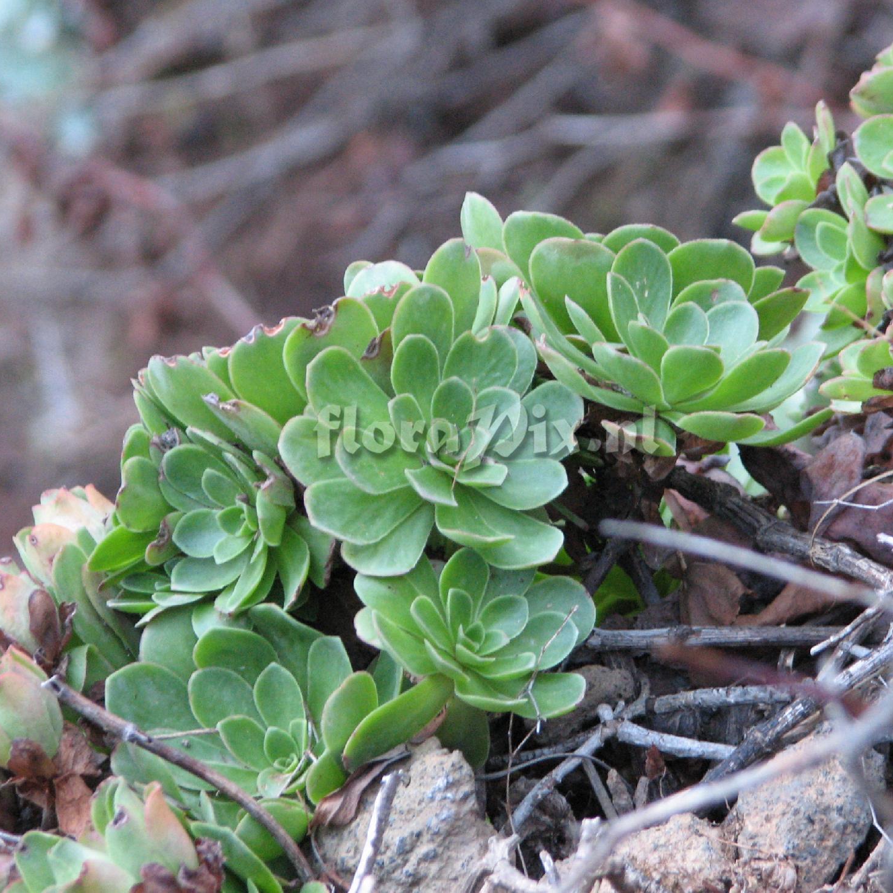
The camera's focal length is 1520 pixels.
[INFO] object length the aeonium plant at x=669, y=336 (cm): 7.9
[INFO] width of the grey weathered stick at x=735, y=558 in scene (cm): 0.4
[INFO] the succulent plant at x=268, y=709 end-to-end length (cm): 8.0
